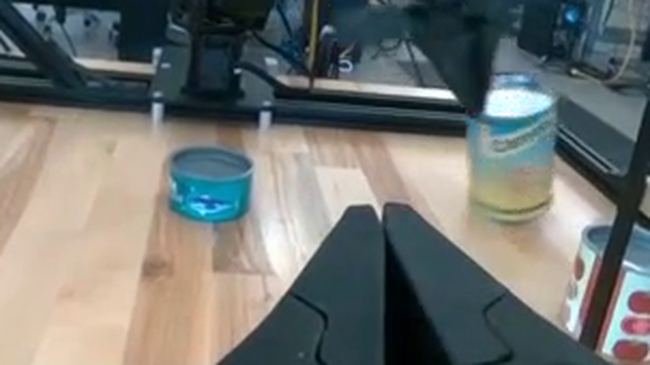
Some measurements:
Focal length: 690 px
Please check if the can @ column 515, row 125's width goes beyond 27 millimeters.
A: No
B: Yes
-> B
Need the can @ column 515, row 125's length.
A: 118 millimeters
B: 61 millimeters
-> A
What's the distance to the can @ column 515, row 125 from the camera position?
A: 253 millimeters
B: 550 millimeters
C: 1196 millimeters
D: 116 millimeters
-> B
